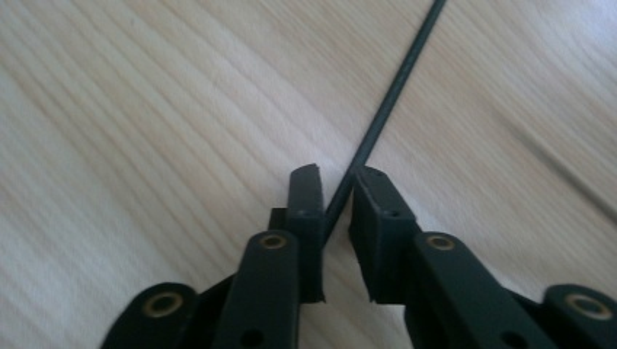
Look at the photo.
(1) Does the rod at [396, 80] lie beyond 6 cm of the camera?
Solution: Yep.
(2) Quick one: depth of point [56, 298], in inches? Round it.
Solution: Depth: 4 in.
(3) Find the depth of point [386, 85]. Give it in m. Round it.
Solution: Its depth is about 0.12 m.
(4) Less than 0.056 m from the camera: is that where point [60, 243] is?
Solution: Nope.
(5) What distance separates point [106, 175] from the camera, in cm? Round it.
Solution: I'd estimate 11 cm.
